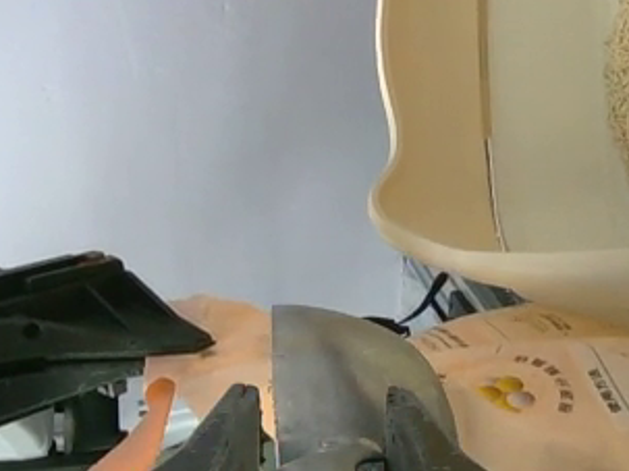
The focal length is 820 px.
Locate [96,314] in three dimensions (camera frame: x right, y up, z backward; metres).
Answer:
(-0.107, -0.039, -0.403)

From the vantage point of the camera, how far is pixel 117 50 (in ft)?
2.859

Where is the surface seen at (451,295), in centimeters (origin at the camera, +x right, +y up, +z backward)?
(13.6, -6.1, -80.3)

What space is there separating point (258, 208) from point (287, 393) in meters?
0.835

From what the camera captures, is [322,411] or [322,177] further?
[322,177]

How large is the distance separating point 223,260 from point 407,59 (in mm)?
576

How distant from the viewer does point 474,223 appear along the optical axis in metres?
0.459

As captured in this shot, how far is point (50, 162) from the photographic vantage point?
0.914 metres

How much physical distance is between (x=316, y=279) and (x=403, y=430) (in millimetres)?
908

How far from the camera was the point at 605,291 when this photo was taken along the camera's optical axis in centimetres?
27.2

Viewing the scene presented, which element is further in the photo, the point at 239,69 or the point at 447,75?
the point at 239,69

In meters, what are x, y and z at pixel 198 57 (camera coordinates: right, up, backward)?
(-0.123, 0.189, -0.885)

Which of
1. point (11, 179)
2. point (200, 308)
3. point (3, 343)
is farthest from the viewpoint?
point (11, 179)

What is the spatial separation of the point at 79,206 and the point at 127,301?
564mm

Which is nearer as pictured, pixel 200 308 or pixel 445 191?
pixel 200 308

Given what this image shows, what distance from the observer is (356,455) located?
114mm

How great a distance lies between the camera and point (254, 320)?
401mm

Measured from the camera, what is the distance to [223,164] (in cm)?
94.0

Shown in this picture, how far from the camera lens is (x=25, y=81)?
0.873m

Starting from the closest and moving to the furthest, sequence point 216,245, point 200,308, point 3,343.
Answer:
point 3,343 → point 200,308 → point 216,245

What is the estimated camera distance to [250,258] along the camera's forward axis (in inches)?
39.14

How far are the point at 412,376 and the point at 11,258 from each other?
0.884 m

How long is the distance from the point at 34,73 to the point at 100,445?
0.401 m
